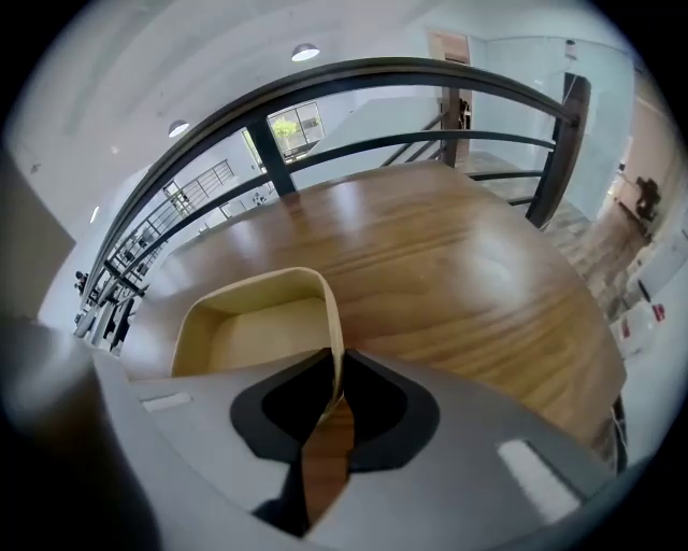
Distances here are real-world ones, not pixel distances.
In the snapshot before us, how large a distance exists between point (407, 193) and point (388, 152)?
5.899 ft

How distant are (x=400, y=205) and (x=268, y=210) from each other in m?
0.32

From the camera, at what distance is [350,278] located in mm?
195

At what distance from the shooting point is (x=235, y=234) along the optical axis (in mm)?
355

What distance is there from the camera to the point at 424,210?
0.24 metres

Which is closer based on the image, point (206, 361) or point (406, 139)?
point (206, 361)

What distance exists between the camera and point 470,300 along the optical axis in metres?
0.14

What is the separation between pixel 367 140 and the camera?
0.40 meters

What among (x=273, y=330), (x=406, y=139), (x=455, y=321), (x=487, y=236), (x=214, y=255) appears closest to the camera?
(x=455, y=321)

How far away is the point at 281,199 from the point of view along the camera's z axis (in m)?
0.41

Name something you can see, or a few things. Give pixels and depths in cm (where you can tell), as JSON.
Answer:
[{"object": "container", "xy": [258, 322], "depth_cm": 16.2}, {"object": "thin wall", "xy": [337, 355]}]

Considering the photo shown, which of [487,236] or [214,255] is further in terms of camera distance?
[214,255]

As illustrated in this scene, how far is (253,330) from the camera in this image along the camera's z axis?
6.25 inches

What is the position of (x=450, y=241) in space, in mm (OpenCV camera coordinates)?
(147, -41, 193)

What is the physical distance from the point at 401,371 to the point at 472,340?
3.98 inches

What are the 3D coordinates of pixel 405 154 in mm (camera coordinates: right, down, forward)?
(750, -1377, 1588)

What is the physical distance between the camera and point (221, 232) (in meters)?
0.39

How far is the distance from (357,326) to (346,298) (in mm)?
35
